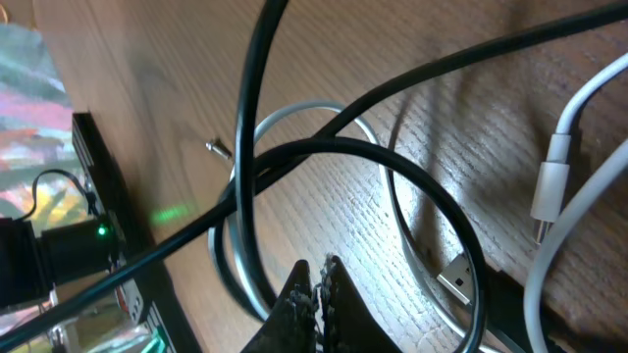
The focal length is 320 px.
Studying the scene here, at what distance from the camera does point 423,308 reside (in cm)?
13.2

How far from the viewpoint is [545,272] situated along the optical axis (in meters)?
0.099

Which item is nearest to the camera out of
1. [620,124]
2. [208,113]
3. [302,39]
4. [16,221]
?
[620,124]

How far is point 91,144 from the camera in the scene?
0.430 meters

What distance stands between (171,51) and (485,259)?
25.5cm

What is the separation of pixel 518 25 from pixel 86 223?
42.6 cm

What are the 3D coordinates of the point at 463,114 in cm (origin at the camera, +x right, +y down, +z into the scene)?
(5.2, -2.1, 10.9)

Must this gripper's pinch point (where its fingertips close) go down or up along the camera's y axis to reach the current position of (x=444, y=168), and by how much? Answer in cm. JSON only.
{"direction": "up", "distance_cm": 3.7}

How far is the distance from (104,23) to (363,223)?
1.235 feet

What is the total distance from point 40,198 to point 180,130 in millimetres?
1017

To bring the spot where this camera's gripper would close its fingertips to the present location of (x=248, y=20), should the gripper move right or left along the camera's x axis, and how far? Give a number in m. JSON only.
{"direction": "left", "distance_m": 0.035}

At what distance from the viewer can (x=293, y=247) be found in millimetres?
185

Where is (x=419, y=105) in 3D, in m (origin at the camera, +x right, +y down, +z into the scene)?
(0.041, -0.026, 0.119)

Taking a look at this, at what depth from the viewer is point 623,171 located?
8.3 centimetres

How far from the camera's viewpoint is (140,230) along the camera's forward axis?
37.4 centimetres

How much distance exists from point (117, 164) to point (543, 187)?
445 millimetres

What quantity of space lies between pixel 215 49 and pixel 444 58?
153 millimetres

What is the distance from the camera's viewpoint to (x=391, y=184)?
5.23 inches

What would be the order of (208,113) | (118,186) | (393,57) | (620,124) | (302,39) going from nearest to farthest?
(620,124) < (393,57) < (302,39) < (208,113) < (118,186)

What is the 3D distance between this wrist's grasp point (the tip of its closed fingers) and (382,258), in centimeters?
5.8

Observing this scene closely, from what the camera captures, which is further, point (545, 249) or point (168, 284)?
point (168, 284)

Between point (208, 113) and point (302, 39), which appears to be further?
point (208, 113)

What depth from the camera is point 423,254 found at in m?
0.128

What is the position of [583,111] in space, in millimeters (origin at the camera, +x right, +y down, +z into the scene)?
(75, -18, 87)

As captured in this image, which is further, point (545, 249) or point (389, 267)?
point (389, 267)

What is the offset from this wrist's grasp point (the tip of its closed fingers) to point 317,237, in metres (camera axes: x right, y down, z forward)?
(0.004, -0.001, 0.075)

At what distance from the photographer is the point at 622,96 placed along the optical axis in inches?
3.21
